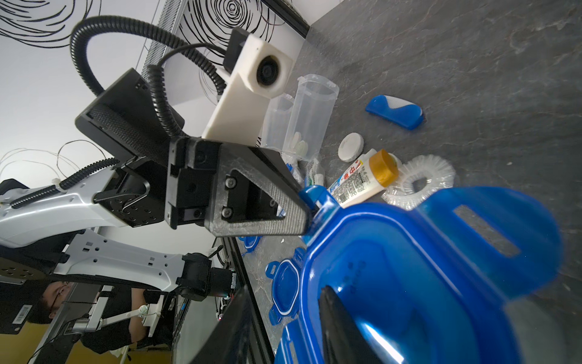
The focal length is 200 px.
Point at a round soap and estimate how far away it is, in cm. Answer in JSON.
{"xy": [350, 148], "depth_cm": 32.6}
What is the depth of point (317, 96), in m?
0.386
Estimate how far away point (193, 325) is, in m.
0.712
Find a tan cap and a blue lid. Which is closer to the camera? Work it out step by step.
Tan cap: at (382, 164), depth: about 23.5 cm
Blue lid: at (282, 272), depth: about 37.9 cm
Comparison: 23.5 < 37.9
Closer: tan cap
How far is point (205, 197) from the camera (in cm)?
15.6
